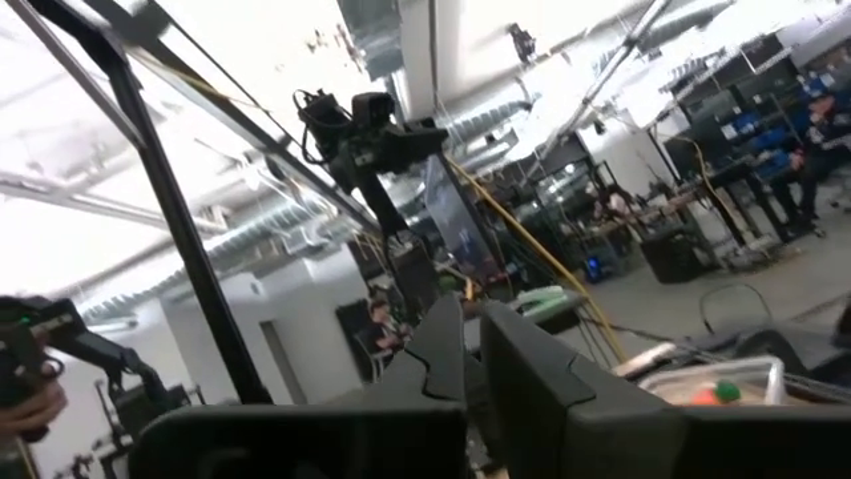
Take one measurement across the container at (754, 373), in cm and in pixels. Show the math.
Real span ≈ 17.8 cm
Edge pixels: (642, 380), (783, 380)
Apparent span = 783 - 642 = 141 px
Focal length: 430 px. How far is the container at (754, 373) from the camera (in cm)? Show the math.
Distance = focal length · real span / apparent span = 430 · 17.8 / 141 = 54.3 cm
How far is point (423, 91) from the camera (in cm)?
389.1
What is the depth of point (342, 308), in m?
5.219
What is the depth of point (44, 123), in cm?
283.6
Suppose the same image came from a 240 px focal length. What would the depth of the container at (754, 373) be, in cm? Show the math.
Distance = focal length · real span / apparent span = 240 · 17.8 / 141 = 30.3 cm
